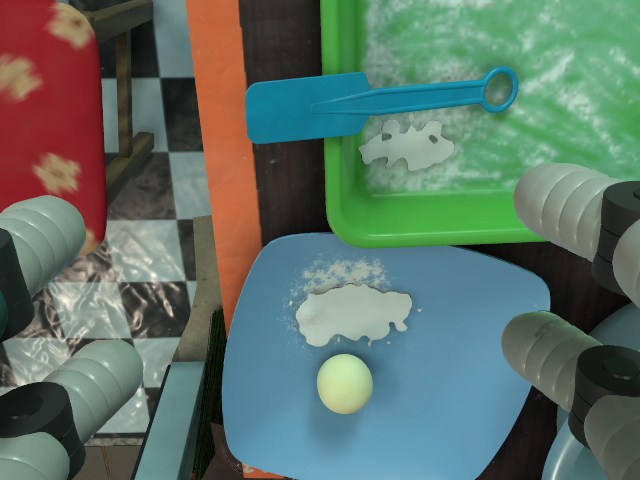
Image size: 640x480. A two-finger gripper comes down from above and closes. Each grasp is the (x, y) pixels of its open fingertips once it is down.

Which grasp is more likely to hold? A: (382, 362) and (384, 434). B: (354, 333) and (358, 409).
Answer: B

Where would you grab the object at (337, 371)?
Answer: [[303, 376], [383, 370]]

